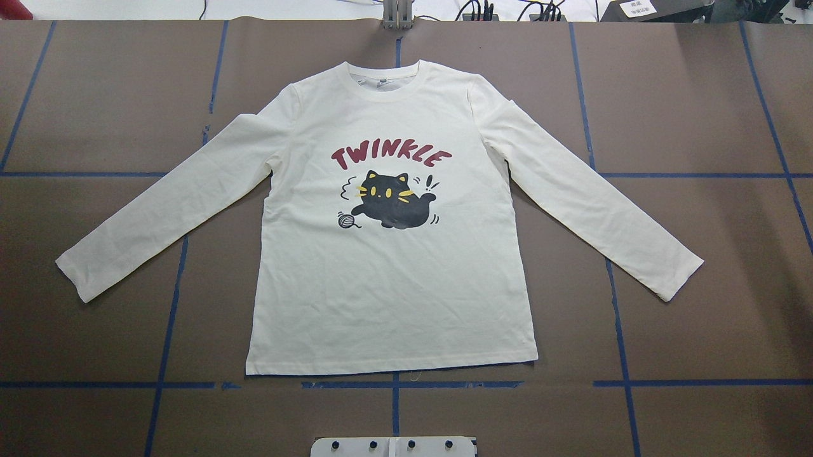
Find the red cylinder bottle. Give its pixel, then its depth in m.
(9, 9), 1.110 m
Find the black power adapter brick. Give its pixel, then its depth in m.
(681, 11), 1.123 m
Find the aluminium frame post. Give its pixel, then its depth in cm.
(397, 14), 99.3 cm
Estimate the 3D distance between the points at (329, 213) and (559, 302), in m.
0.46
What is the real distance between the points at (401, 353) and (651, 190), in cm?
59.4
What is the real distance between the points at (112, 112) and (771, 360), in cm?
136.5
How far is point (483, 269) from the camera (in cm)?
82.9
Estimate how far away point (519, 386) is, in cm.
76.1
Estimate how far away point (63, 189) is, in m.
0.88
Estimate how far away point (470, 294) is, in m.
0.81
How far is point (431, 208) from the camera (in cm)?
86.2
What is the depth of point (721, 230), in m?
0.86
